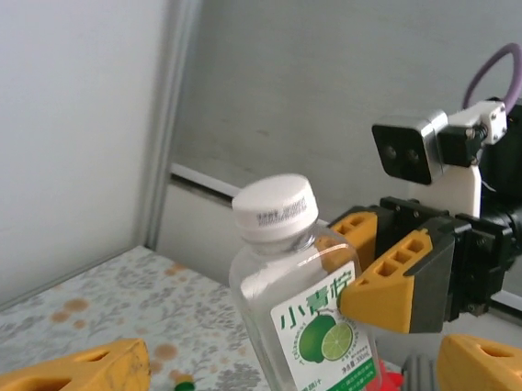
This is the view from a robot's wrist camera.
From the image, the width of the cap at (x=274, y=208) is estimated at 0.038 metres.
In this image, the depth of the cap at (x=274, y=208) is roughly 0.160 metres.
